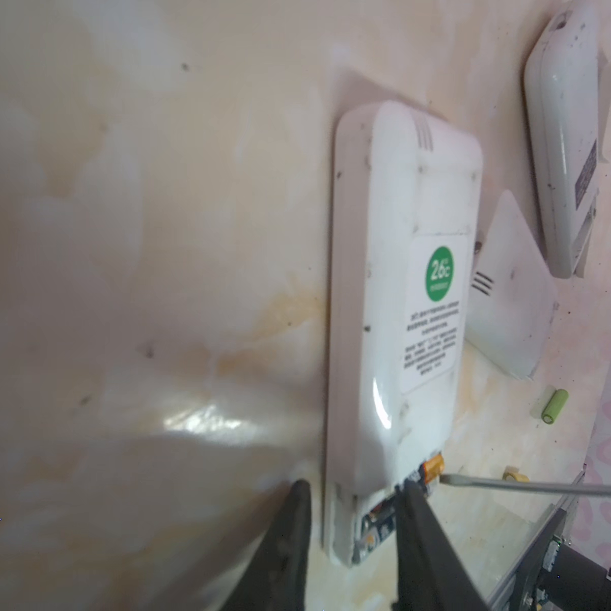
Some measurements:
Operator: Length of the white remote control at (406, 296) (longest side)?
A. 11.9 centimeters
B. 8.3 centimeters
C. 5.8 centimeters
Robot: A. 11.9 centimeters
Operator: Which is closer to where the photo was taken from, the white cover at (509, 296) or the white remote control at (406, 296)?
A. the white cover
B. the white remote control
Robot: B. the white remote control
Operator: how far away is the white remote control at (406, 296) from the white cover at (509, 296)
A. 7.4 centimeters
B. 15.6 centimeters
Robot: A. 7.4 centimeters
